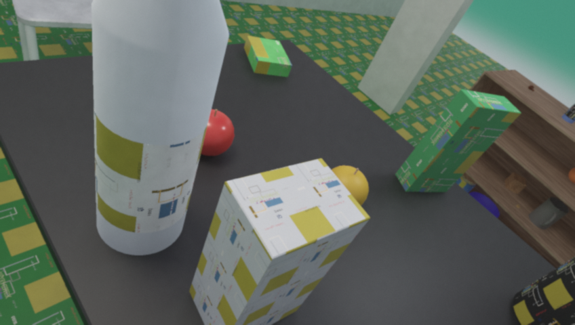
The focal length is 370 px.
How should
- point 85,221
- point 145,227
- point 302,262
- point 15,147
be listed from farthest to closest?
point 15,147 → point 85,221 → point 145,227 → point 302,262

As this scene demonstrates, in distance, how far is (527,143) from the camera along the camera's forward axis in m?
1.550

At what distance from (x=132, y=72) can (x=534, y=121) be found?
1.793 meters

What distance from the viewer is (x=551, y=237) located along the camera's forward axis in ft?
4.727

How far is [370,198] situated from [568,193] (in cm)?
122.2

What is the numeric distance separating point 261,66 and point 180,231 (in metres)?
0.390

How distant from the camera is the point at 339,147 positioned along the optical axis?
0.614 meters

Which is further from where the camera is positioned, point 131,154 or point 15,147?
point 15,147

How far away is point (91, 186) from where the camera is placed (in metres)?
0.408

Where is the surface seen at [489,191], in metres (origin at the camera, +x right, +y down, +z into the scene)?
(0.845, 0.120, 1.532)

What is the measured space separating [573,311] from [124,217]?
1.612ft

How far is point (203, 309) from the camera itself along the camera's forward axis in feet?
1.107

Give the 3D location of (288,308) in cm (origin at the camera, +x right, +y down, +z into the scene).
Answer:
(0.1, 14.0, 35.3)

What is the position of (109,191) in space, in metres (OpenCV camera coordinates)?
(-0.151, 0.025, 0.312)

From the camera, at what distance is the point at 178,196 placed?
0.333m

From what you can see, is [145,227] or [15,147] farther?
[15,147]

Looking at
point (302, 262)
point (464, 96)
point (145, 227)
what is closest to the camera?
point (302, 262)

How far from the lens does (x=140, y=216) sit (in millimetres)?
327

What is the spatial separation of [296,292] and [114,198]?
17.7 cm

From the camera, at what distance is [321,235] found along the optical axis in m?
0.247

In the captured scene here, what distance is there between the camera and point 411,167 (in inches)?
22.83

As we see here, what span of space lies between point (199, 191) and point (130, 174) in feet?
0.543
